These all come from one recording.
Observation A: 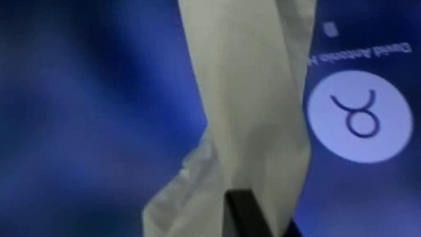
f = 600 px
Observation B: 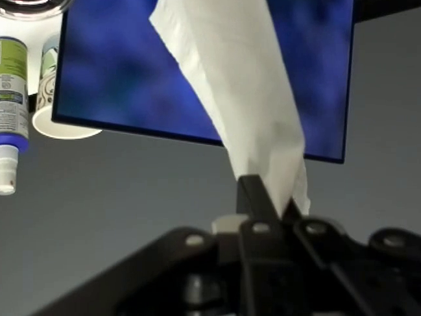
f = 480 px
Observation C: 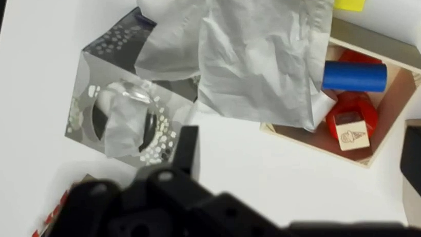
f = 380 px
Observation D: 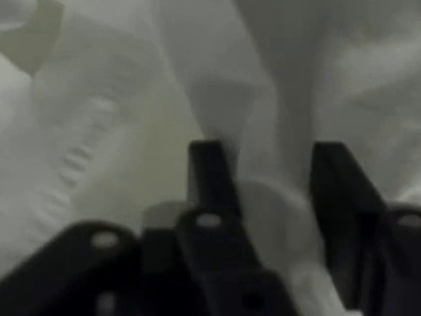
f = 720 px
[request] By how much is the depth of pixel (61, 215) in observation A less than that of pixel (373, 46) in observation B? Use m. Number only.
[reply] 2.003
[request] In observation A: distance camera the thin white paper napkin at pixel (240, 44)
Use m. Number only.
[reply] 0.175
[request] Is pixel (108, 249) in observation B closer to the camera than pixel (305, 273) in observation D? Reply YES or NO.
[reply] NO
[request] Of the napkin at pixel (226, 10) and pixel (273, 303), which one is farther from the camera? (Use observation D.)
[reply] napkin at pixel (226, 10)
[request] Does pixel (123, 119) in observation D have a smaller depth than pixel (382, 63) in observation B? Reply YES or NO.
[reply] YES
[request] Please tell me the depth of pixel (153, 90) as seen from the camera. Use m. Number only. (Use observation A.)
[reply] 0.242
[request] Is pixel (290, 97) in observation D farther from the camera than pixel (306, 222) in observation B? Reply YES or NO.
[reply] YES
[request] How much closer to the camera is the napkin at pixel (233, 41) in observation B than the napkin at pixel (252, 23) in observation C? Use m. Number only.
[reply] 0.157
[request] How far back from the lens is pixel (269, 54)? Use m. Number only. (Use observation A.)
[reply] 0.174
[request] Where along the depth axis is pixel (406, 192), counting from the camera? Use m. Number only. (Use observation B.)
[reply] 1.937
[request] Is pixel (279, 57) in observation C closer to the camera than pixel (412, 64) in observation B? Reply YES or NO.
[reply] YES
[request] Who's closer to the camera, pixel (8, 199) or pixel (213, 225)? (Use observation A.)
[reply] pixel (213, 225)
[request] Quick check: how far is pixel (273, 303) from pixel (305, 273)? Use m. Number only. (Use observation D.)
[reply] 0.059
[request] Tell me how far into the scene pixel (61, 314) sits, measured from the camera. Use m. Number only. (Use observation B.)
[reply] 0.092
